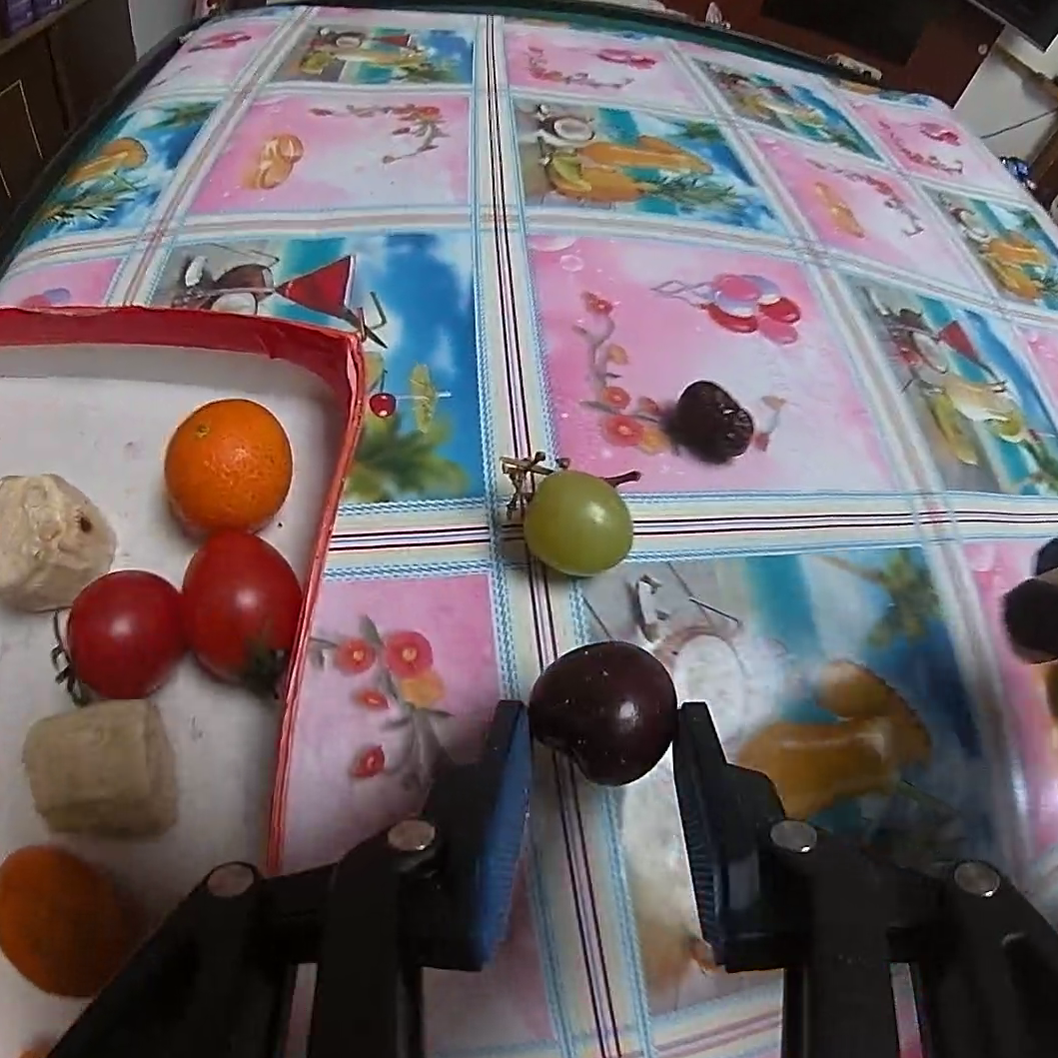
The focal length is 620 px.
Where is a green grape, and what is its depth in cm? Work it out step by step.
Position in the image: (578, 522)
Opposite edges: (528, 507), (631, 542)
Size in the image = √((631 − 528)² + (542 − 507)²) = 109 px
Physical size ≈ 2.7 cm
Distance from the camera = focal length × physical size / size in the image = 620 × 2.7 / 109 = 15.4 cm
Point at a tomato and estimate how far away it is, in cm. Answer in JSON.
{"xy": [240, 589], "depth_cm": 11.4}
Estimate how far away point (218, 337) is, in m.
0.142
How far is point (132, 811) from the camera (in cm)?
9.2
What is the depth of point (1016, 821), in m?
0.164
